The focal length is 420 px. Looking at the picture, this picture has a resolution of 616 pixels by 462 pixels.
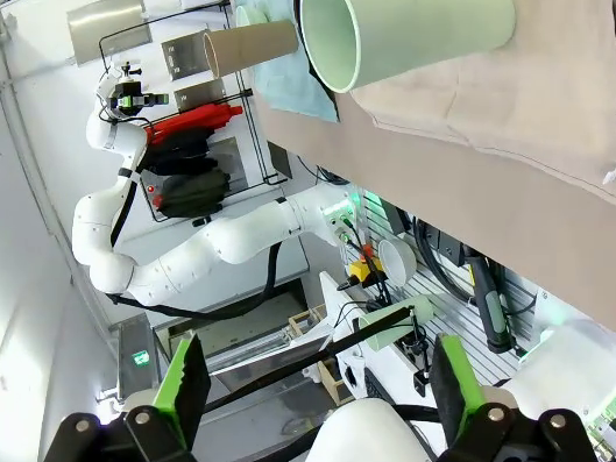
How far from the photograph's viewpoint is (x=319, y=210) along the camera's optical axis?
1109mm

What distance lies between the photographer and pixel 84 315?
144.22 inches

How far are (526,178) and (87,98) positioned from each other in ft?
13.330

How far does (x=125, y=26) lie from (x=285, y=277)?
127.93 inches

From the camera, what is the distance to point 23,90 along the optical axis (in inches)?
124.39

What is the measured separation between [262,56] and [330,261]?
133.96 inches

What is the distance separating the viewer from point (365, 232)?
112.0 centimetres

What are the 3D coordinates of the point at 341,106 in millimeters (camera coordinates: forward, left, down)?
(675, -55, -205)

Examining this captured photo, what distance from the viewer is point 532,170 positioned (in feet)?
1.137

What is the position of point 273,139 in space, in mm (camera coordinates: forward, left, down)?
(1146, 97, -254)

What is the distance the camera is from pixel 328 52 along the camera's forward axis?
311 mm

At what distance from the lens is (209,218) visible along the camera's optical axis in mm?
4561

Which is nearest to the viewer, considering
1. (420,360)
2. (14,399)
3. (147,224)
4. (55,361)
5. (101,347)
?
(420,360)

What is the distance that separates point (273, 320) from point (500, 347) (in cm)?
523.9

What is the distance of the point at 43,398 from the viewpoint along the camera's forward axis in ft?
7.903

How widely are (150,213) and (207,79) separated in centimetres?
150.4

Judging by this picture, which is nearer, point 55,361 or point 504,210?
point 504,210

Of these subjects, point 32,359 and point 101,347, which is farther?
point 101,347

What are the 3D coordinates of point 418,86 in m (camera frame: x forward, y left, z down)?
(0.448, -0.124, -0.163)

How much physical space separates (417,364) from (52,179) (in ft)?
12.645

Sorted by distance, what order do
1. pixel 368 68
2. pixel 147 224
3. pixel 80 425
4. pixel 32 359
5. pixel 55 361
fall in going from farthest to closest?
1. pixel 147 224
2. pixel 55 361
3. pixel 32 359
4. pixel 368 68
5. pixel 80 425

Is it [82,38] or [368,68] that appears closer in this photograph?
[368,68]

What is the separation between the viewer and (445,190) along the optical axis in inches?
19.47
